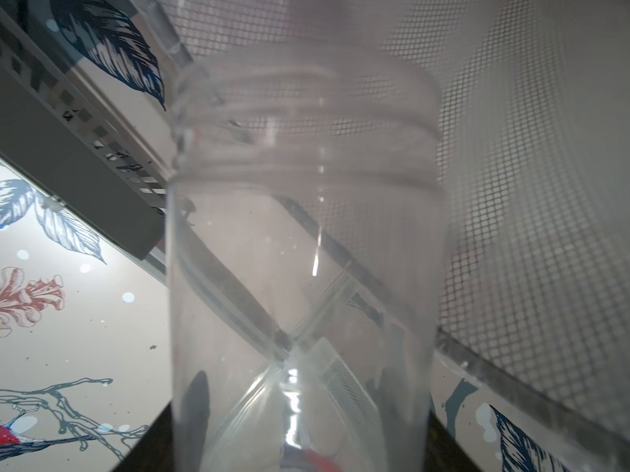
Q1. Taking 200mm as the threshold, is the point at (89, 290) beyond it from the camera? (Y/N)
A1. Y

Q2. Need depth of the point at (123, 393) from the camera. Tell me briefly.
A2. Roughly 418mm.

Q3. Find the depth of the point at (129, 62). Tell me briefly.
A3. Maybe 285mm.

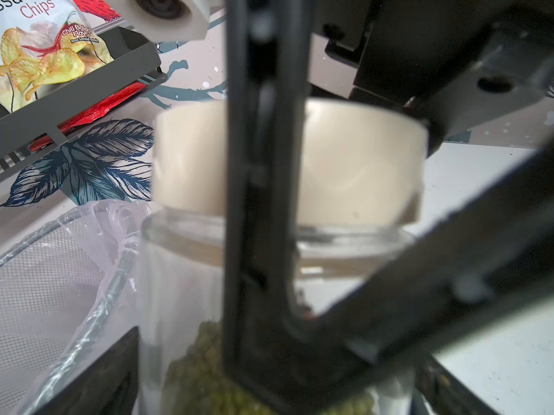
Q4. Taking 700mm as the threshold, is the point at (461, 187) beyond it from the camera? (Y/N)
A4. N

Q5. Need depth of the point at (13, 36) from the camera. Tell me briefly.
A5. Roughly 283mm.

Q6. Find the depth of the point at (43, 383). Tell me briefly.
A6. Maybe 117mm.

